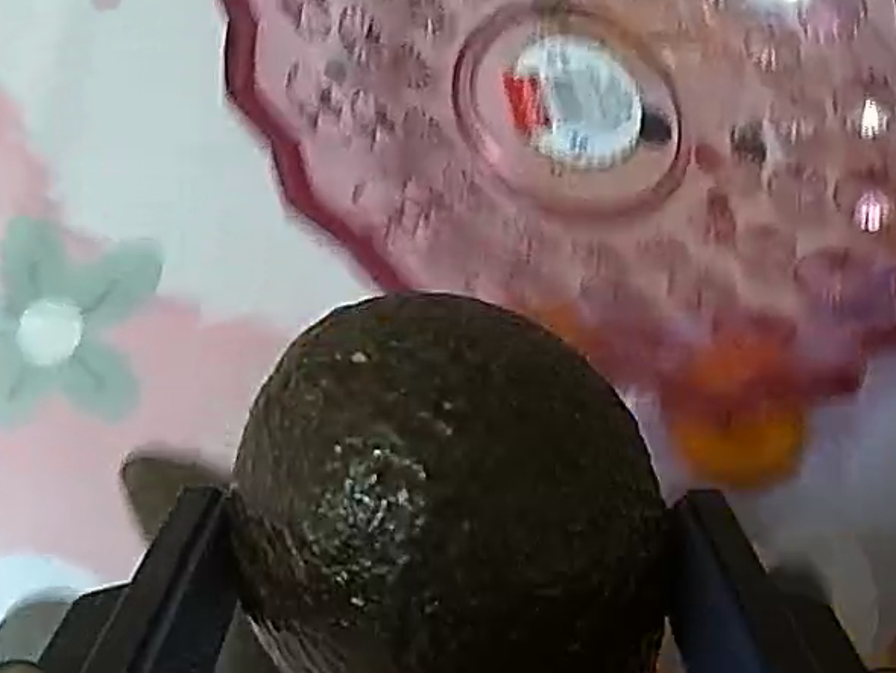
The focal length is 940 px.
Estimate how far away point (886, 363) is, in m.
0.35
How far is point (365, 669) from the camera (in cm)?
9.8
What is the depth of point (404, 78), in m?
0.33
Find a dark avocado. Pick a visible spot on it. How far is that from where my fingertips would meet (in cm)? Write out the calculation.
Where the fingertips would meet: pixel (437, 518), depth ≈ 13.1 cm
Dark avocado: pixel (447, 521), depth ≈ 9.6 cm
Ahead = object depth - fingertip depth = 9.6 - 13.1 = -3.5 cm
Right of the fingertips ≈ 0.1 cm
Down from the fingertips ≈ -0.9 cm
Total distance = √(ahead² + right² + down²) = √((-3.5)² + 0.1² + (-0.9)²) = 3.6 cm
